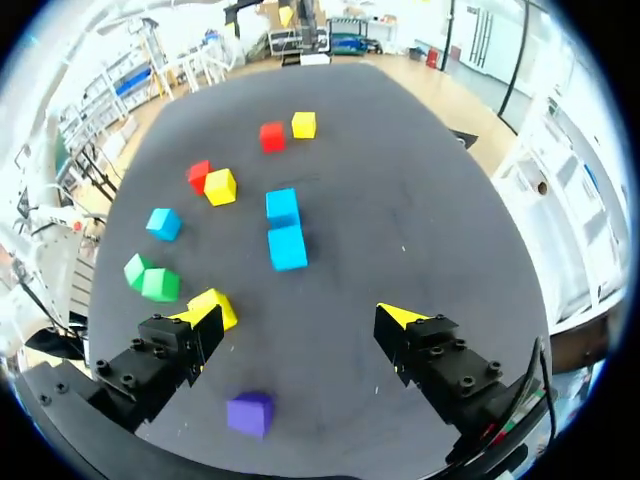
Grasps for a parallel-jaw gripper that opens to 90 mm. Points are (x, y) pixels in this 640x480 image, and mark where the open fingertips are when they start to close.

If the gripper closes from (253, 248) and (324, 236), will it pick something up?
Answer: Yes

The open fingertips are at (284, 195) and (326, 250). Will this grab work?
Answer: No

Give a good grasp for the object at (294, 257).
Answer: [[263, 258], [316, 246]]

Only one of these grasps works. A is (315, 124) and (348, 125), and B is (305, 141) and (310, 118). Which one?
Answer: B

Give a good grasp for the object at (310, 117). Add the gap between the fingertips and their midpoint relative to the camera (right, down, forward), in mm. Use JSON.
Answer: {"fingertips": [[288, 129], [322, 129]], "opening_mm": 52, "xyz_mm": [-1, -159, 298]}

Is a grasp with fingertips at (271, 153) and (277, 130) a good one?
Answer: Yes

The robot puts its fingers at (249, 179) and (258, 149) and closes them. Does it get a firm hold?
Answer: No

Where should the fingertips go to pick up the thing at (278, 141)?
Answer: [[257, 143], [291, 139]]

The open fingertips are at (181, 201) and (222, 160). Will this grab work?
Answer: Yes

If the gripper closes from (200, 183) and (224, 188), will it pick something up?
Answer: No

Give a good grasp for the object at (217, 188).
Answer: [[196, 198], [219, 167]]

